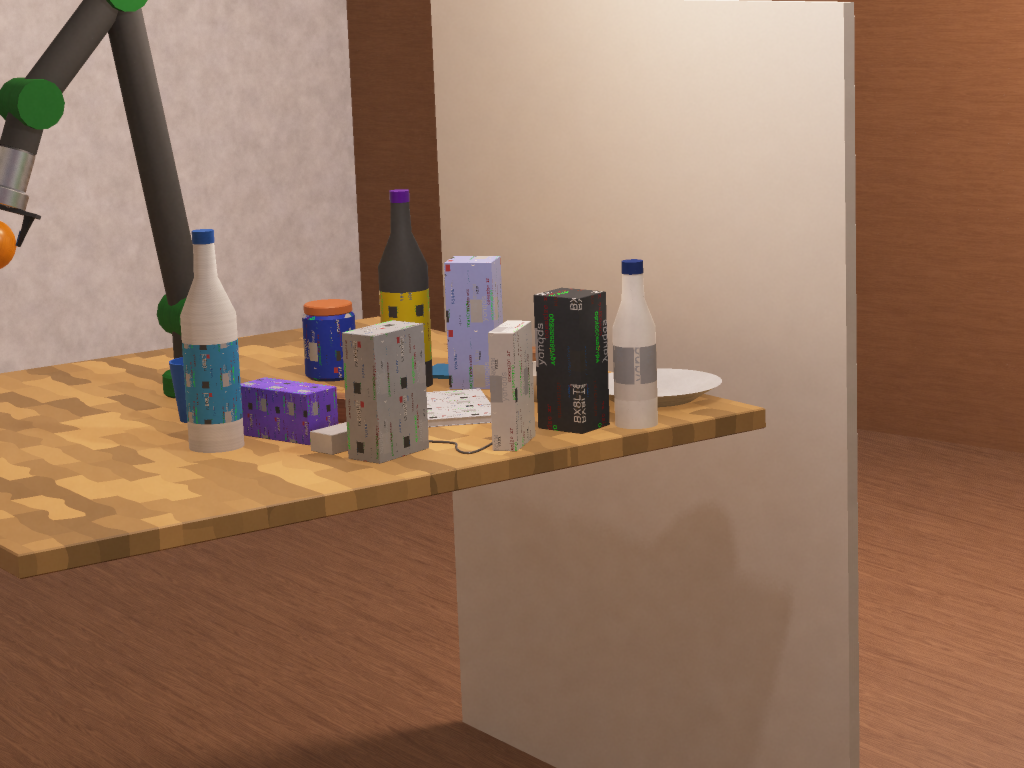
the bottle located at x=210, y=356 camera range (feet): 10.1
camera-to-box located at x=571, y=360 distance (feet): 10.3
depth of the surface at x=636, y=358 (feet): 10.3
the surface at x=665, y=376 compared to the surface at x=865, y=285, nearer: surface at x=665, y=376
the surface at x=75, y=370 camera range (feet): 12.3
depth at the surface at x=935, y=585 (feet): 16.9
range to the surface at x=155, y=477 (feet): 9.8
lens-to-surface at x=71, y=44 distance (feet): 10.8
